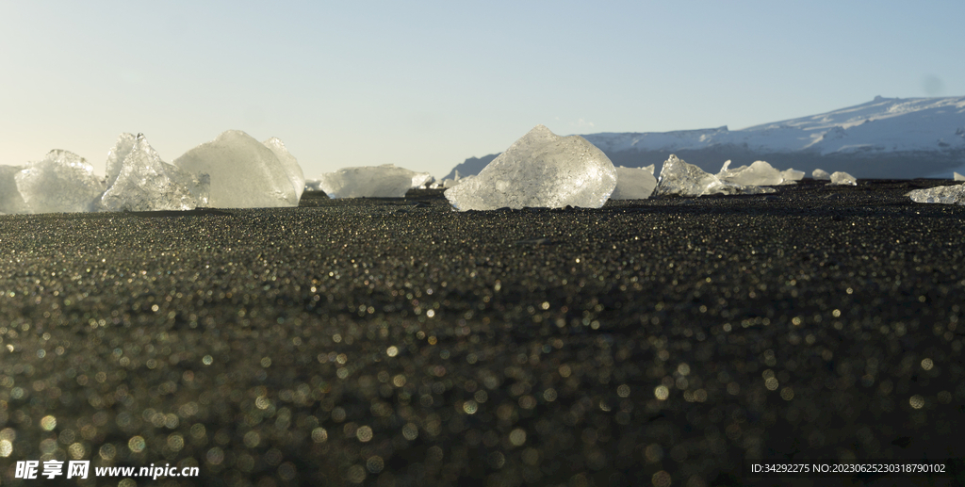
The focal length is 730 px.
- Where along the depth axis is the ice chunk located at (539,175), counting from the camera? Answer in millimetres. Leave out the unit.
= 3038
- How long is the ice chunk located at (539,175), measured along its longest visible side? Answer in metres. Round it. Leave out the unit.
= 0.70
